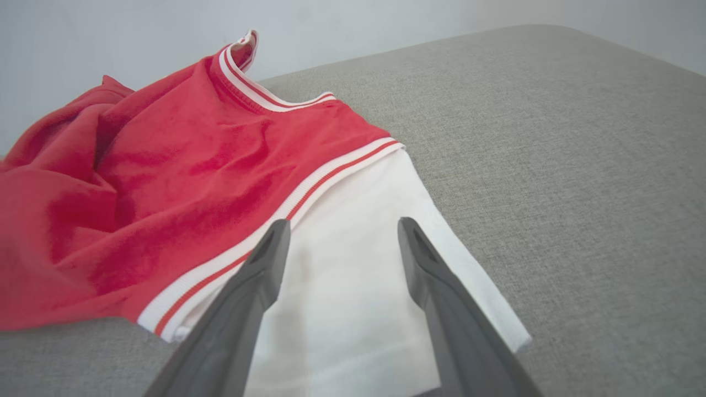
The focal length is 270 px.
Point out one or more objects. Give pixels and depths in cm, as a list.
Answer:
- white sleeve (353, 298): 11.7 cm

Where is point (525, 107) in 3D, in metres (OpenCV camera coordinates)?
(0.120, -0.080, 0.187)

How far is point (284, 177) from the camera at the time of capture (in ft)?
0.522

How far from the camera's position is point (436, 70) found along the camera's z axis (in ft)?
0.826

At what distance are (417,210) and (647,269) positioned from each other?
0.098 metres

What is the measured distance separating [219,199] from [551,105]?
22.6 centimetres

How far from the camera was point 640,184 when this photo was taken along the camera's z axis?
0.132 m

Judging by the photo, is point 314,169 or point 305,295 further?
point 314,169

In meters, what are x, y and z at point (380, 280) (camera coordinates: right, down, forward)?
(0.011, 0.027, 0.120)

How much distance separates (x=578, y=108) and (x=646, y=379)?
172mm

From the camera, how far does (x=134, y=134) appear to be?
7.75 inches

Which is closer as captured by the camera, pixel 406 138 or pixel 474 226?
pixel 474 226

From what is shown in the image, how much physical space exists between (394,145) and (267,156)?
0.275 feet

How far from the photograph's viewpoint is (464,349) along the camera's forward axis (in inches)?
2.47

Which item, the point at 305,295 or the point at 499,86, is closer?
the point at 305,295

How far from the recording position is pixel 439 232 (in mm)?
128

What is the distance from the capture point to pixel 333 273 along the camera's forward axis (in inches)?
4.91

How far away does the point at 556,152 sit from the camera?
15.4cm
